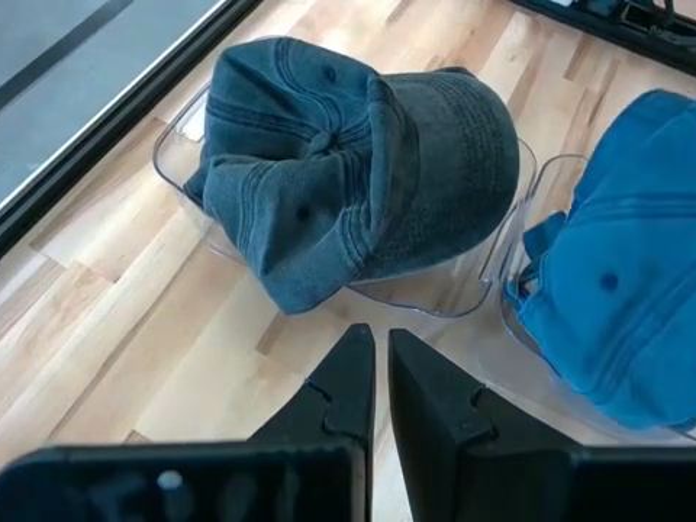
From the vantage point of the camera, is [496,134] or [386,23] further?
[386,23]

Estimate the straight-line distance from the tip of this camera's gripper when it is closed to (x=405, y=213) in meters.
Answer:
0.183

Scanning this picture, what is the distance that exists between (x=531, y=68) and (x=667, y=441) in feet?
1.343

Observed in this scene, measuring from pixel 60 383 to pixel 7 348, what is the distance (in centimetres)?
5.3

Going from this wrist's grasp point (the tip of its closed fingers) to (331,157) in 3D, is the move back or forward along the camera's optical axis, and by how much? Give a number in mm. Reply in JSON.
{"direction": "forward", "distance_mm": 163}

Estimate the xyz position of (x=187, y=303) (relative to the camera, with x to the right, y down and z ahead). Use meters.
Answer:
(-0.133, 0.036, 0.387)

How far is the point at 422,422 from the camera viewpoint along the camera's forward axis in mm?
76

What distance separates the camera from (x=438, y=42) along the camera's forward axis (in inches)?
21.89

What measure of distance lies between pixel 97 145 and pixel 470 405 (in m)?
0.468

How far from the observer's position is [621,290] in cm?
25.1

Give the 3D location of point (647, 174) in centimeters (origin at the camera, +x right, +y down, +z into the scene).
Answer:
(15.5, -4.5, 24.3)

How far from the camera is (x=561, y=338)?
27.3 cm

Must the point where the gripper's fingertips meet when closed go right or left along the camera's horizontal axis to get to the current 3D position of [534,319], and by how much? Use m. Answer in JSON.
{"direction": "right", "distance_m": 0.103}

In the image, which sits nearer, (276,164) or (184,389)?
(276,164)

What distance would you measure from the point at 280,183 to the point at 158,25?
1.784m

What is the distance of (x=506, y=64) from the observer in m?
0.548

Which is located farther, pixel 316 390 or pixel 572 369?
pixel 572 369

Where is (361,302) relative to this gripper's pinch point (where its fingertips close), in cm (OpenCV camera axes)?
(0.3, 1.5, 29.2)

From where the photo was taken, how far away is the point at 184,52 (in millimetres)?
503

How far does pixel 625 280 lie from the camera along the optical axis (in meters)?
0.250

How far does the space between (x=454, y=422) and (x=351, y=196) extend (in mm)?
216

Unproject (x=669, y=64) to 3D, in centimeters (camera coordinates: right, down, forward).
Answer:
(38.5, -23.6, 56.4)

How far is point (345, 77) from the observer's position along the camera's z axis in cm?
25.4

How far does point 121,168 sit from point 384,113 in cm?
30.4

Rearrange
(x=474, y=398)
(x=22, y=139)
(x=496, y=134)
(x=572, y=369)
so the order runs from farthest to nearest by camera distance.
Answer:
(x=22, y=139), (x=496, y=134), (x=572, y=369), (x=474, y=398)

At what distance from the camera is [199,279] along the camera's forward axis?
1.305 ft

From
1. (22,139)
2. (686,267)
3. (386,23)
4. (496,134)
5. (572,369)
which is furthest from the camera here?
(22,139)
